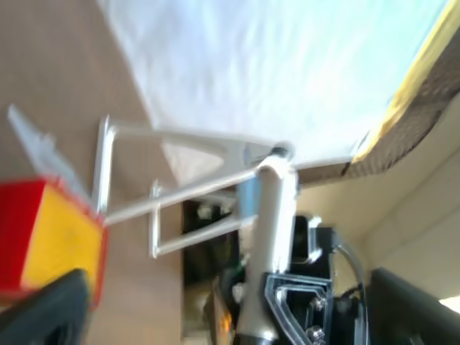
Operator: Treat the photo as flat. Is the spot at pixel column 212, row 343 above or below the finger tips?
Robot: Below.
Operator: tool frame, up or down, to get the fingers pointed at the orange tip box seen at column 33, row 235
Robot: Down.
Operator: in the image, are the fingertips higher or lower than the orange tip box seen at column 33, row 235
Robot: Lower.
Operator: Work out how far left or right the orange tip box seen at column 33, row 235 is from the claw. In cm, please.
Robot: 13.9 cm to the left.
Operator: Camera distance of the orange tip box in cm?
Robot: Around 21.9 cm.
